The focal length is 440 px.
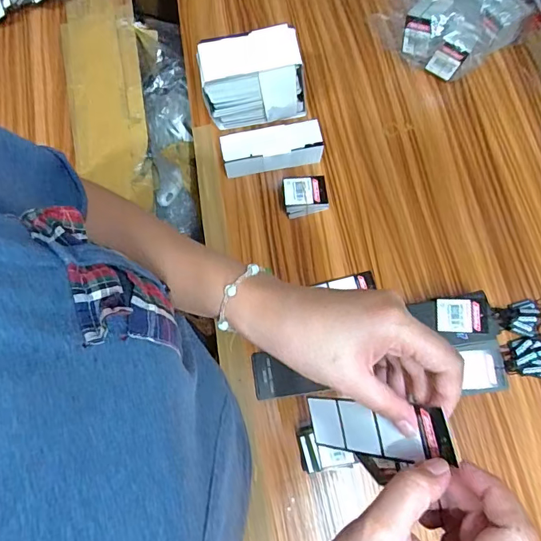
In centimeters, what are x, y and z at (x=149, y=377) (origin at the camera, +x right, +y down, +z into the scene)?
(-5.8, 5.1, 21.0)

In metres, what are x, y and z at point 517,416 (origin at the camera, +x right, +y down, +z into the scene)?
(0.263, 0.155, 0.483)

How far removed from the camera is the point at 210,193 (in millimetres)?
578

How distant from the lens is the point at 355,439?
310 millimetres

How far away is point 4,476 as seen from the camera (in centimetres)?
15.3

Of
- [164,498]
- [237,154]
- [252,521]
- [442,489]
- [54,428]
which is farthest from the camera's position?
[237,154]

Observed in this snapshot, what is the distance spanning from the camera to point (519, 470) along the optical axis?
47.3cm

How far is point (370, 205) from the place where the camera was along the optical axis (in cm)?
58.6

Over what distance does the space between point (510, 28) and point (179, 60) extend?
0.481 m

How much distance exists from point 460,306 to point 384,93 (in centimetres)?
31.1

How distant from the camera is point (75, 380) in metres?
0.180

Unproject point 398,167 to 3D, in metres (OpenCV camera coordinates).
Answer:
(0.167, -0.135, 0.578)

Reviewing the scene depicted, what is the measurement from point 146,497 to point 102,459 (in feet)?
0.095

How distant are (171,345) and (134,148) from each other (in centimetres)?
41.2

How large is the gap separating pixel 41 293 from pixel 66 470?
71mm

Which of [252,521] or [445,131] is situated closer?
[252,521]

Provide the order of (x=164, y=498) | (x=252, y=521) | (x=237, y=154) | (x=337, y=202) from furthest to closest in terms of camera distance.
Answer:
(x=337, y=202)
(x=237, y=154)
(x=252, y=521)
(x=164, y=498)

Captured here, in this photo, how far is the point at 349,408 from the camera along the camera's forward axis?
312 mm

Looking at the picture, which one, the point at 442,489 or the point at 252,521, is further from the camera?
the point at 252,521

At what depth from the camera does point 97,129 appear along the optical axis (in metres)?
0.582

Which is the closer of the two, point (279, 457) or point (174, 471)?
point (174, 471)

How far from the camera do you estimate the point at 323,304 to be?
26.3 cm

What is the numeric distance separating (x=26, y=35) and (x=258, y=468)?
686 mm
